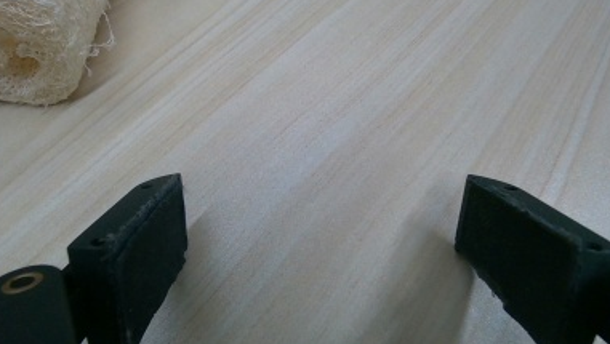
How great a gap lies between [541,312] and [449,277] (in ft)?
0.109

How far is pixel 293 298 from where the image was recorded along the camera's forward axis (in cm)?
9.7

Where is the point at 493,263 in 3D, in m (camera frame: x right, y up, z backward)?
(0.043, -0.021, -0.080)

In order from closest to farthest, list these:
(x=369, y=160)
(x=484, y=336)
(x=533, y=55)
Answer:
(x=484, y=336) → (x=369, y=160) → (x=533, y=55)

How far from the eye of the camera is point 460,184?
116 mm

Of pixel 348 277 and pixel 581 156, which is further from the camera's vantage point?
pixel 581 156

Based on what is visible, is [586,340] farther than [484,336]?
No

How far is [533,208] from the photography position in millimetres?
73

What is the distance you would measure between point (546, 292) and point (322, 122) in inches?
3.19

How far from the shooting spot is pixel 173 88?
0.130 metres

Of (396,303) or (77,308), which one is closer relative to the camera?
(77,308)

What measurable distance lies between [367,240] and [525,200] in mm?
44

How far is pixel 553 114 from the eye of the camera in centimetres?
13.1

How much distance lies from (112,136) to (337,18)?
103 millimetres

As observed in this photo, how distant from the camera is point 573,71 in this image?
142 millimetres

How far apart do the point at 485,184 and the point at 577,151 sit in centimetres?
6.6

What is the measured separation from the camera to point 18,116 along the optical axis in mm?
121

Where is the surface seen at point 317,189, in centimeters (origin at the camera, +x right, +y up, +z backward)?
(0.4, -0.6, -11.3)

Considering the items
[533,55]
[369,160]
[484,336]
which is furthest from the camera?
[533,55]

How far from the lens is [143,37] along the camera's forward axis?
14.2 centimetres

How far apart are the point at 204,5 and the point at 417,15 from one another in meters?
0.094

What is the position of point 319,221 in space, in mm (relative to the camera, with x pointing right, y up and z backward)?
(4, -15, -108)

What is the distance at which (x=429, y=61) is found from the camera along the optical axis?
0.141 meters
